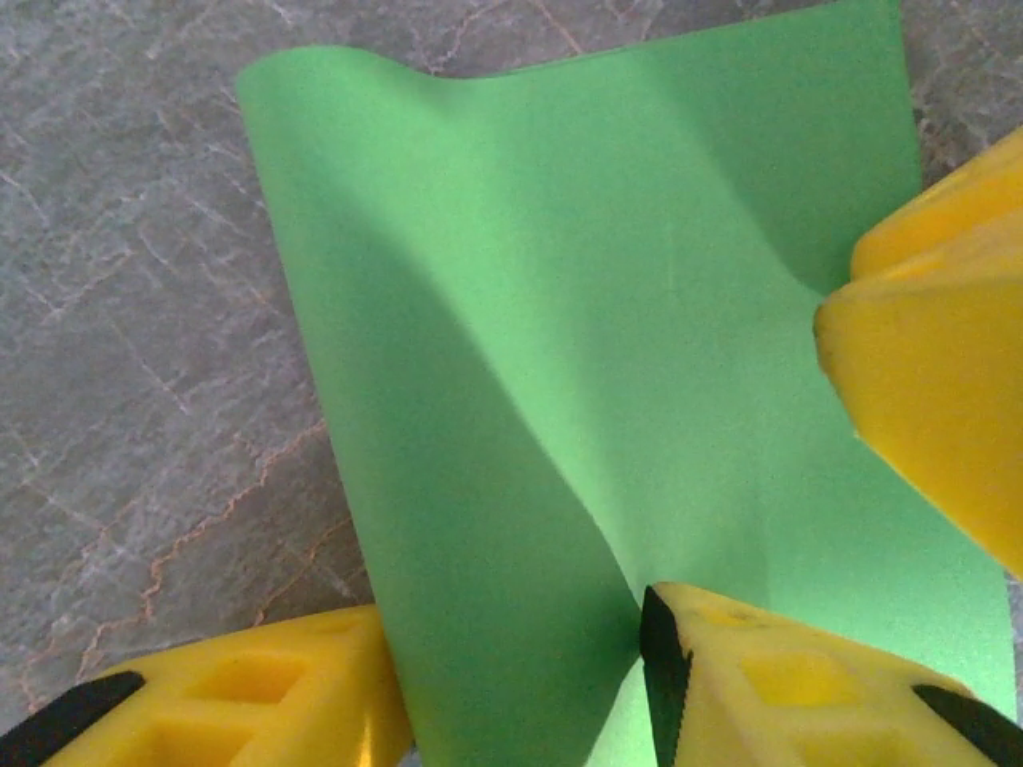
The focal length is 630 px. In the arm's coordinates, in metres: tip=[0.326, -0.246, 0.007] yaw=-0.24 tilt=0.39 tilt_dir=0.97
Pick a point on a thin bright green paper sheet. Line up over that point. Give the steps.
Thin bright green paper sheet: pixel (560, 270)
Going straight down, the gripper lands at: (511, 617)
Offset right in the picture: about 0.007 m
Offset up in the picture: about 0.051 m
Picture right, in the arm's axes = (cos(yaw), sin(yaw)) = (cos(-0.24), sin(-0.24)) = (0.971, -0.238)
Picture up, in the arm's axes = (-sin(yaw), cos(yaw)) = (0.238, 0.971)
Move = offset right * picture right + offset up * picture up = 0.007 * (0.971, -0.238) + 0.051 * (0.238, 0.971) = (0.019, 0.048) m
New position = tip + move = (0.326, -0.246) + (0.019, 0.048) = (0.345, -0.198) m
Distance to move = sqrt(0.019^2 + 0.048^2) = 0.052 m
Already lined up (within 0.02 m)? 0.052 >= 0.02, so no
